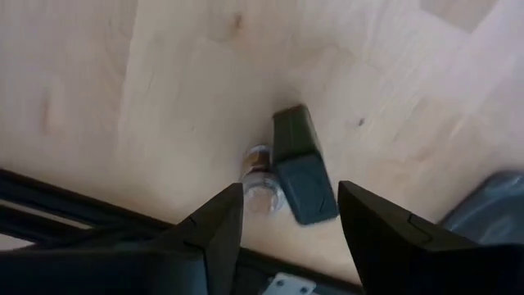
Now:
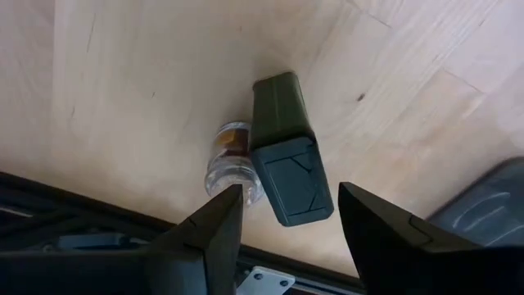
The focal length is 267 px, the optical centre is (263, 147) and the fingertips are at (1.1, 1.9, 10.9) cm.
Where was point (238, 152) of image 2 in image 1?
[262, 169]
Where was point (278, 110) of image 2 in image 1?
[293, 135]
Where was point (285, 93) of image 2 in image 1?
[298, 121]
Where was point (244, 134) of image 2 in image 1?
[266, 155]
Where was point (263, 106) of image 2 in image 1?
[280, 132]
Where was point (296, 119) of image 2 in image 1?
[306, 141]
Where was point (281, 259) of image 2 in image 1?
[303, 270]
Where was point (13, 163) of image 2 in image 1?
[81, 184]
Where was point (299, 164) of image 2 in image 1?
[309, 175]
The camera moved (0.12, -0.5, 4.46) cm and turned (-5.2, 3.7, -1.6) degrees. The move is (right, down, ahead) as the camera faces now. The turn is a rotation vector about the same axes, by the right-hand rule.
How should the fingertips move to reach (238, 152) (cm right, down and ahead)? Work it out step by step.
Same point in image 1: (262, 169)
Lens distortion: small
Corrected for the turn = (262, 169) rotated by (5.2, -3.7, 1.6) degrees = (244, 144)
Disparity in y = 144 - 152 = -8 px, too small to triangulate
Estimated depth ≈ 16.6 cm
Right of the camera = (x - centre x) * depth / focal length = (238 - 263) * 16.6 / 267 = -1.6 cm
Down from the camera = (y - centre y) * depth / focal length = (152 - 147) * 16.6 / 267 = 0.3 cm
From the fingertips = (right, down, depth) - fingertips = (-1.6, 0.3, 16.6) - (1.1, 1.9, 10.9) = (-2.7, -1.6, 5.7) cm
Between the fingers? no
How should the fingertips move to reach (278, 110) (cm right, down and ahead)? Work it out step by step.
Same point in image 1: (293, 135)
Lens distortion: small
Corrected for the turn = (293, 135) rotated by (5.2, -3.7, 1.6) degrees = (276, 111)
Disparity in x = 276 - 278 = -2 px, too small to triangulate
Estimated depth ≈ 13.3 cm
Right of the camera = (x - centre x) * depth / focal length = (278 - 263) * 13.3 / 267 = 0.7 cm
Down from the camera = (y - centre y) * depth / focal length = (110 - 147) * 13.3 / 267 = -1.8 cm
From the fingertips = (right, down, depth) - fingertips = (0.7, -1.8, 13.3) - (1.1, 1.9, 10.9) = (-0.4, -3.7, 2.4) cm
Between the fingers? no
